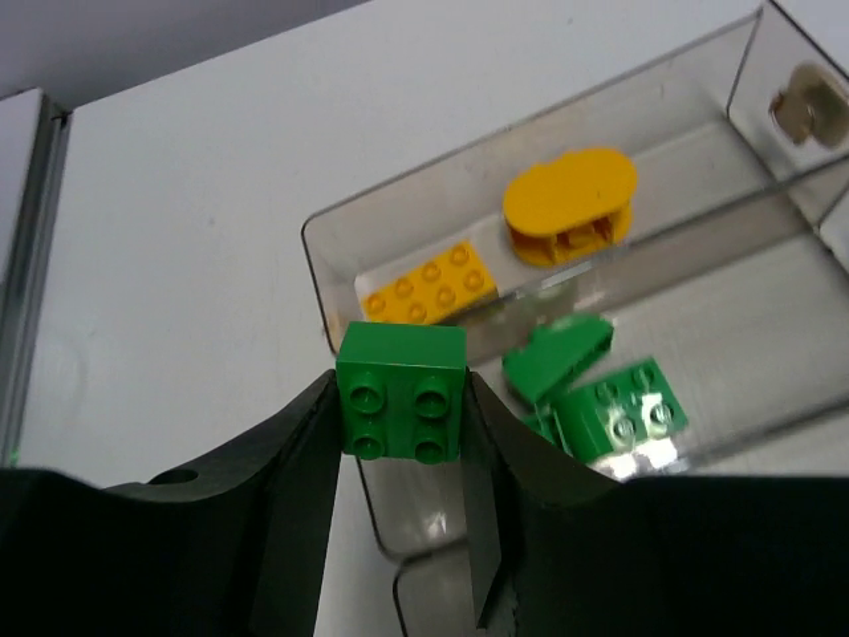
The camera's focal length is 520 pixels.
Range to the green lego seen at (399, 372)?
12.7 cm.
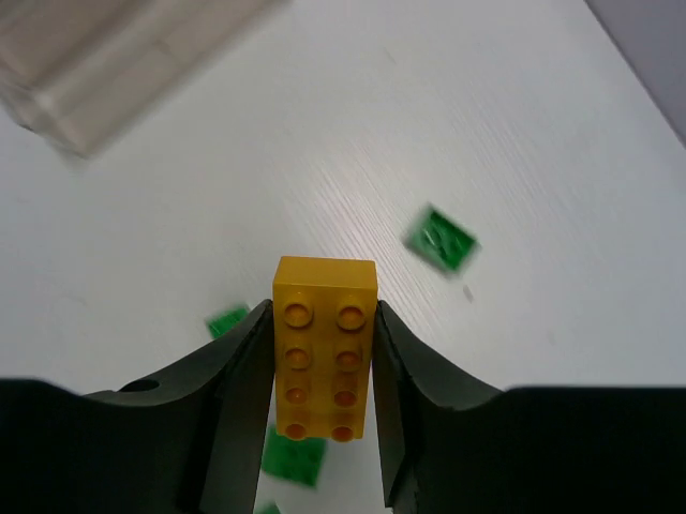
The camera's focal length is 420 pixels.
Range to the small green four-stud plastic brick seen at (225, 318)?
33.6 cm.
